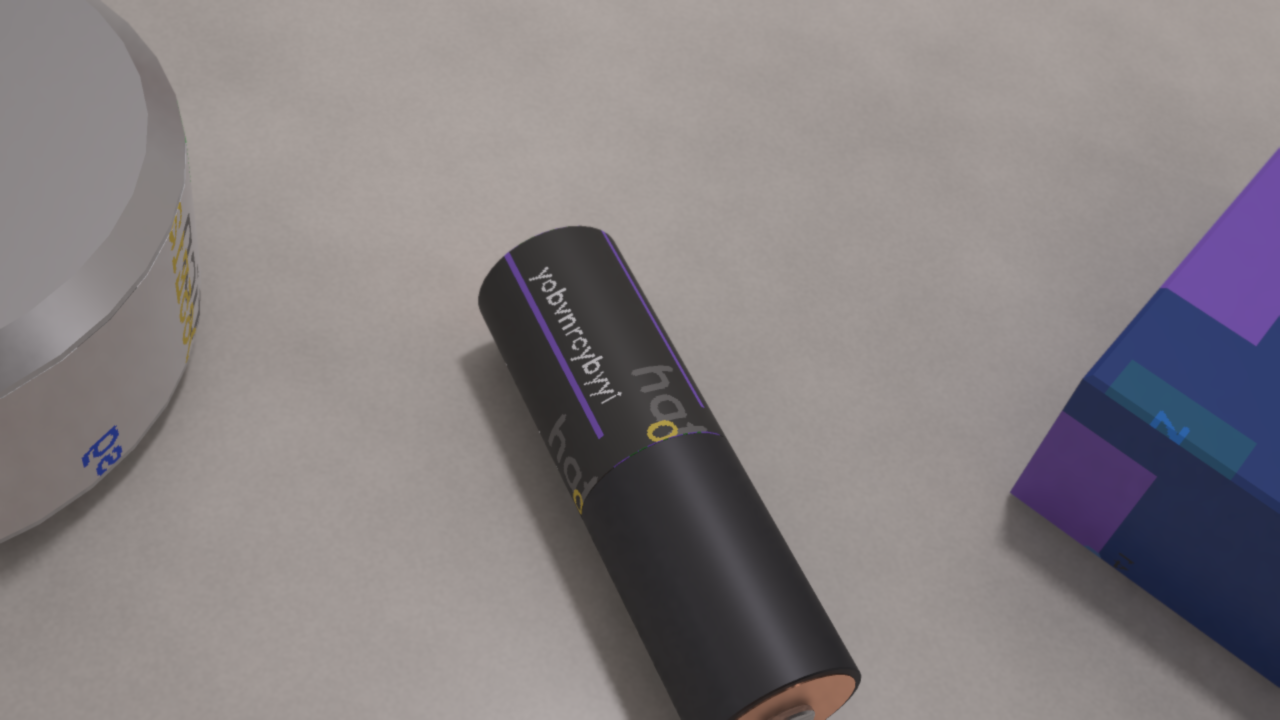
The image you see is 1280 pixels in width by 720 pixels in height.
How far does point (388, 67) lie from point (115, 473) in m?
0.086

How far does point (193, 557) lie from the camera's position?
187 millimetres

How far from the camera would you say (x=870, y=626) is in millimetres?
196

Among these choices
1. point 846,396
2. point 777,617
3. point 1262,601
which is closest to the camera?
point 777,617

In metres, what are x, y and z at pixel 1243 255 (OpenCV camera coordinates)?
(0.083, -0.014, 0.208)

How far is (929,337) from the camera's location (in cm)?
22.8

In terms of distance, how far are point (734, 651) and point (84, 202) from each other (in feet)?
0.295

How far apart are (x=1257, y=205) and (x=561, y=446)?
4.16 inches

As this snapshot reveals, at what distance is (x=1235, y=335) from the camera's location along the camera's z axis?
199 millimetres

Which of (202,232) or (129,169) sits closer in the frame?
(129,169)

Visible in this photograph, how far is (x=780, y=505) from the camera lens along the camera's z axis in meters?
0.206

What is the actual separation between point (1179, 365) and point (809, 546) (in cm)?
5.3

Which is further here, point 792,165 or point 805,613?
point 792,165

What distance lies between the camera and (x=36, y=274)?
0.166m

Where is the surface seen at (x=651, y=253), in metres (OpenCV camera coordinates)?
(0.002, -0.016, 0.230)

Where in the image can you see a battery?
(661, 488)

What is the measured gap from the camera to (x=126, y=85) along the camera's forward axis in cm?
18.6

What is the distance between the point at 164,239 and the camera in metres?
0.178
